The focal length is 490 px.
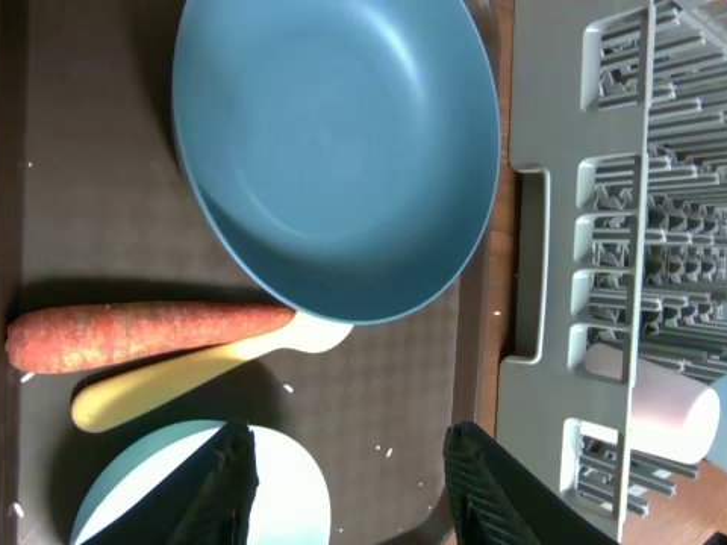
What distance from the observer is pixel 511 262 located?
0.41 m

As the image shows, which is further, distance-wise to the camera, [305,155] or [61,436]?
[305,155]

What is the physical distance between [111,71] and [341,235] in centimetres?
14.4

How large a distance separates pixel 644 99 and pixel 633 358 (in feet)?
0.56

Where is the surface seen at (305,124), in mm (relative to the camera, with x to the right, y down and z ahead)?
(-33, -82, 274)

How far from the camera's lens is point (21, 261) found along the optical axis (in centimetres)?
19.6

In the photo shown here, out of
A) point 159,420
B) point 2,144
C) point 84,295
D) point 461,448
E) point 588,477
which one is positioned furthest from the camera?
point 588,477

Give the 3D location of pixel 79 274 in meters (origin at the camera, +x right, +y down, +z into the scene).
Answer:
(-0.124, 0.001, 0.210)

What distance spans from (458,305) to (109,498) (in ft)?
0.84

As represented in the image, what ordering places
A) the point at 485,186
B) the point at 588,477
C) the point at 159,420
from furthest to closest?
the point at 588,477 > the point at 485,186 > the point at 159,420

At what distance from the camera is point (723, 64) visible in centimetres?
49.2

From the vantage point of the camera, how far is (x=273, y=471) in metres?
0.23

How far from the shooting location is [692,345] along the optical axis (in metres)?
0.57

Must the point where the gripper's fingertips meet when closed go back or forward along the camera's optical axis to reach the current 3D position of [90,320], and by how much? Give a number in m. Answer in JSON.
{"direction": "forward", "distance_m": 0.098}

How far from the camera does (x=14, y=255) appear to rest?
0.20 meters

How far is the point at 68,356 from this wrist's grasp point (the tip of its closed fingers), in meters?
0.14

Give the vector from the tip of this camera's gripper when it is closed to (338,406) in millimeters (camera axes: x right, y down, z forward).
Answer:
(-12, 49, 210)

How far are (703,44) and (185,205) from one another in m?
0.50

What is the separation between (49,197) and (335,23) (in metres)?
0.17

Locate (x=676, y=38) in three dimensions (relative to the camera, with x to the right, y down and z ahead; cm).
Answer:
(29.0, -21.7, 46.2)

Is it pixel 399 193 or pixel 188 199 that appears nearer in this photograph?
pixel 188 199

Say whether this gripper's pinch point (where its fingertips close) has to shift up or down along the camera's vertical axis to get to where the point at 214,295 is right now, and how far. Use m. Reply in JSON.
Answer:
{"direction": "up", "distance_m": 0.022}

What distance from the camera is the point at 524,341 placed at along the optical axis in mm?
399

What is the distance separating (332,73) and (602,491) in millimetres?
338

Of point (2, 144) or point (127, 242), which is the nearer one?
point (2, 144)

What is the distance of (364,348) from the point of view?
0.32m

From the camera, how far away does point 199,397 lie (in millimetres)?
247
